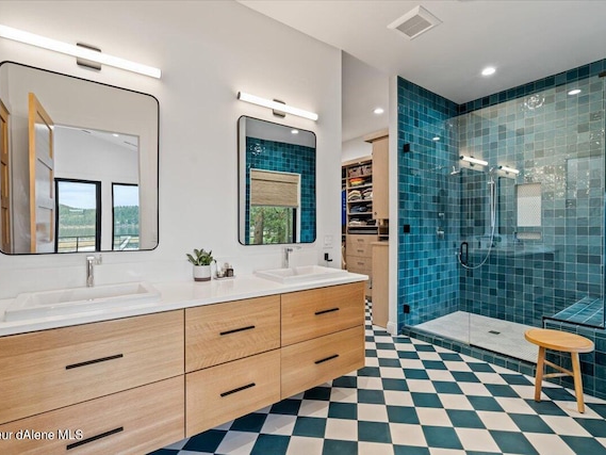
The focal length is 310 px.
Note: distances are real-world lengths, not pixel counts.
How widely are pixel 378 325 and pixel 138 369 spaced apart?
9.06ft

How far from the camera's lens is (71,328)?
123cm

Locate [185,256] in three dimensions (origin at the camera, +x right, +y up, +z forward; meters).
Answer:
(-0.76, -0.19, 2.03)

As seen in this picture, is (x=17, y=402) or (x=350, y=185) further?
(x=350, y=185)

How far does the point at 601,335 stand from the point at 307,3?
310cm

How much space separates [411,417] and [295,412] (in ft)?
2.41

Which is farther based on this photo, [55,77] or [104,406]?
[55,77]

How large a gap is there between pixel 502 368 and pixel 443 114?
2.87m

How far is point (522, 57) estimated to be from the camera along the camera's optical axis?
277 cm

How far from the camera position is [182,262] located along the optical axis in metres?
2.02

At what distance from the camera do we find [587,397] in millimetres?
2030

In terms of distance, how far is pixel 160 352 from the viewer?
1.41 metres

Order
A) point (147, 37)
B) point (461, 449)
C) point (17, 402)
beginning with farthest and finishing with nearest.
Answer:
1. point (147, 37)
2. point (461, 449)
3. point (17, 402)

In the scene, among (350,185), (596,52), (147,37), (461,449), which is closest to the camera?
(461,449)

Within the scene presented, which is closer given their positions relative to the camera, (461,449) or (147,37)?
(461,449)

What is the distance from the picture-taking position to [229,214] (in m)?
2.23

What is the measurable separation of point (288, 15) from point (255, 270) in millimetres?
1945

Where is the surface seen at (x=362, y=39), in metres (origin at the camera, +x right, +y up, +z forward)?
(0.52, 1.61, 2.60)

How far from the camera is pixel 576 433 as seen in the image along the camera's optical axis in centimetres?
168

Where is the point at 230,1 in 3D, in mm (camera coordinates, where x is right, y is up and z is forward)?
(-510, 1607, 2198)

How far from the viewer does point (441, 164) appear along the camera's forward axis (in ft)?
11.6

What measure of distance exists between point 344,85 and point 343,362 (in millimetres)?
3205

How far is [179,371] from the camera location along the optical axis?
1462 mm
